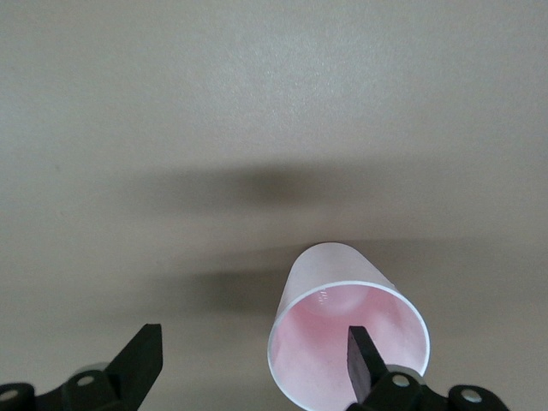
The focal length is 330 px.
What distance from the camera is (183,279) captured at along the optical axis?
248 millimetres

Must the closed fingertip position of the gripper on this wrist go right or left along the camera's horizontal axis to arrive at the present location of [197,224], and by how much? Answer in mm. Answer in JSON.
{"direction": "left", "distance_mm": 46}

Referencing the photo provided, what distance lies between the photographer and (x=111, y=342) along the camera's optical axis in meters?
0.265

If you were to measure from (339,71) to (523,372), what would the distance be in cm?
26.8

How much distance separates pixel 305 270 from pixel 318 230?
0.157 feet

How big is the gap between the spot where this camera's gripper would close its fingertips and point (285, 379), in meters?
0.033

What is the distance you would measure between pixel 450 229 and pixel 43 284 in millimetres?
306

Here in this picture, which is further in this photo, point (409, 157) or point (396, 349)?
point (409, 157)

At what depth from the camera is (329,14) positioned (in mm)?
199

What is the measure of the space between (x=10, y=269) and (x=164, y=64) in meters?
0.195

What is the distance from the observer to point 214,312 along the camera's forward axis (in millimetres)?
254

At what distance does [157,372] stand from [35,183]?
0.566 feet

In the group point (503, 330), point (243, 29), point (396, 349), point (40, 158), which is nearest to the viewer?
point (396, 349)

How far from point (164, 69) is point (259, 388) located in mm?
250

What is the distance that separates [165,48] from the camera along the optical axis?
0.207 metres

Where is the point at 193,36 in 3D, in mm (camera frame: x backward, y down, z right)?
(-205, -107, -51)

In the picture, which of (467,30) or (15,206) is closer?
(467,30)

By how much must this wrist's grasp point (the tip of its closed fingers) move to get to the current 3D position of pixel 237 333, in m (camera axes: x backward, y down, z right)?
(-0.094, 0.035, -0.020)

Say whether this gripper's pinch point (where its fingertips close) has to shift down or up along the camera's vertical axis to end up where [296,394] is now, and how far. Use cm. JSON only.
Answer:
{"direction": "down", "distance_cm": 3.6}

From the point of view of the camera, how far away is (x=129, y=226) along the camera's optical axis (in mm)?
239

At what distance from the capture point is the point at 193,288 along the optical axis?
0.249m

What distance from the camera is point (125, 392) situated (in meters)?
0.115

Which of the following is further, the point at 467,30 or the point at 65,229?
the point at 65,229

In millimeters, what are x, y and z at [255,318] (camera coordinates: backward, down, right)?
(-254, 83, -16)

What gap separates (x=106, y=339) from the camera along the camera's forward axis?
0.264 metres

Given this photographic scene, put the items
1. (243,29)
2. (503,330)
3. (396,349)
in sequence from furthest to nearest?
(503,330) → (243,29) → (396,349)

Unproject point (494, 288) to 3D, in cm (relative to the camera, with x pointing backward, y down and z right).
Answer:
(-24.1, 5.8, 15.9)
